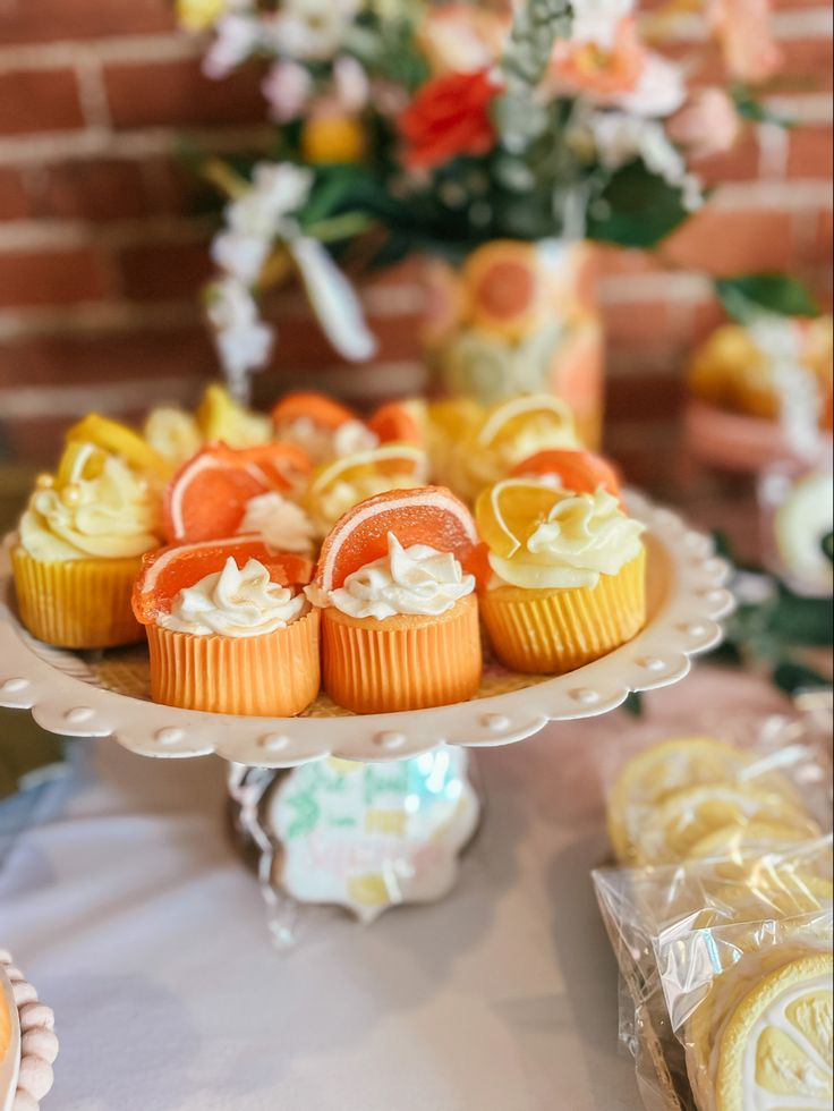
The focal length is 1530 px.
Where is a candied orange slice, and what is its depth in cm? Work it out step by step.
Position in the image: (203, 564)
Edges: (135, 584), (307, 559)
Apparent size = √((307 − 135)² + (584 − 559)²) = 174 px
Physical size ≈ 4.9 cm
Distance from the camera = focal length × physical size ÷ apparent size = 1530 × 4.9 ÷ 174 = 43.1 cm
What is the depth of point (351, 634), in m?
0.42
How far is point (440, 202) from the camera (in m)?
0.62
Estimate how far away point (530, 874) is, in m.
0.49
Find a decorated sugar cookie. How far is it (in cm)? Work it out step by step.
Position in the image: (372, 830)
Edges: (281, 848), (478, 810)
Apparent size = √((478 − 281)² + (848 − 810)²) = 201 px
Physical size ≈ 6.1 cm
Distance from the camera = focal length × physical size ÷ apparent size = 1530 × 6.1 ÷ 201 = 46.4 cm
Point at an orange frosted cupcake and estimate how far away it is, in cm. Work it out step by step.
Position in the image: (400, 602)
Edges: (389, 711), (409, 491)
Apparent size = √((409 − 389)² + (711 − 491)²) = 221 px
Physical size ≈ 6.2 cm
Distance from the camera = focal length × physical size ÷ apparent size = 1530 × 6.2 ÷ 221 = 42.9 cm
